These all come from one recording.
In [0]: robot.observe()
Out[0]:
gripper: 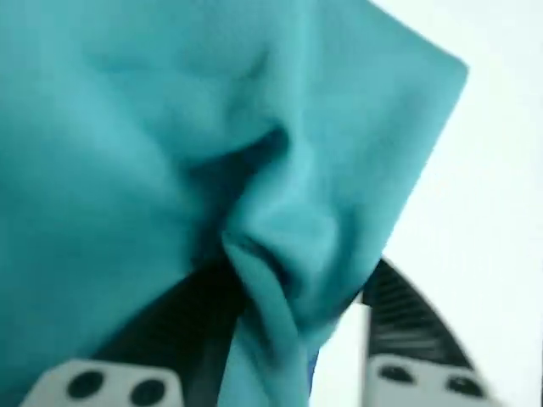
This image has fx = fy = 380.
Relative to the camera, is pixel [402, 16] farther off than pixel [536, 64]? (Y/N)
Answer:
N
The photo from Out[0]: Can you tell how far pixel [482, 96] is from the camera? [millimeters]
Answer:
210
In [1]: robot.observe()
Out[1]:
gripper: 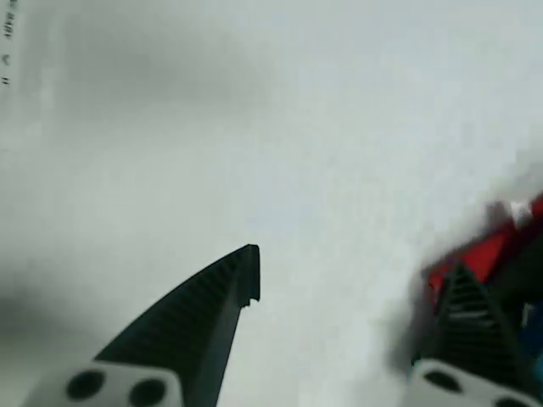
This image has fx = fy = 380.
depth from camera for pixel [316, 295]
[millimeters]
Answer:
240
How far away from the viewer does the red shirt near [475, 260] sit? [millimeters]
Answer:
233
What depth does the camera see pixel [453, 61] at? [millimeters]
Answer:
236
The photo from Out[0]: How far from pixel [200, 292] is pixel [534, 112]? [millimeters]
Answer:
222
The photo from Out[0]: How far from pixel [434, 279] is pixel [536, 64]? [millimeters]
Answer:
135
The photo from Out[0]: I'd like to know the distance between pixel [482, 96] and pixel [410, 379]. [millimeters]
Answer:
187
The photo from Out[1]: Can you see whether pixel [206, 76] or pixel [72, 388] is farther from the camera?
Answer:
pixel [206, 76]
